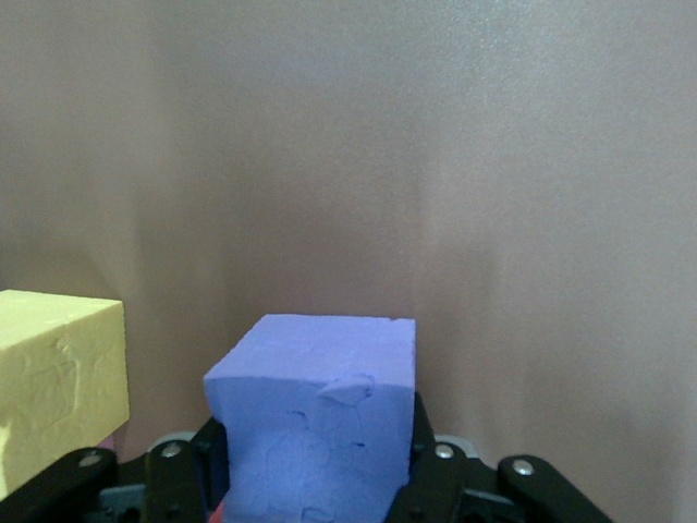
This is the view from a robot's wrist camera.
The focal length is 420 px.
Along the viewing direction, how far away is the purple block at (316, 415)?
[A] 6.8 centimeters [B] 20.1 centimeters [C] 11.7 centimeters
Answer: [C]
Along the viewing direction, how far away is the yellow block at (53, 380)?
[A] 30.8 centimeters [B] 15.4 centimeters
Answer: [B]
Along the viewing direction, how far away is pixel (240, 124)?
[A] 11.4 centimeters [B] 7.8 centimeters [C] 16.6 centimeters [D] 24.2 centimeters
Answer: [C]
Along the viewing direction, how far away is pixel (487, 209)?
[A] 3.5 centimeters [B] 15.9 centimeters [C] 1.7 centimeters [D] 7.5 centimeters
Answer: [B]
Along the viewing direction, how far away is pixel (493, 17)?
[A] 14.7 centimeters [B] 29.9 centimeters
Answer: [A]
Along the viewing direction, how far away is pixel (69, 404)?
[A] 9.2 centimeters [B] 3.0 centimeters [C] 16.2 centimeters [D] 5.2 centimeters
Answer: [C]
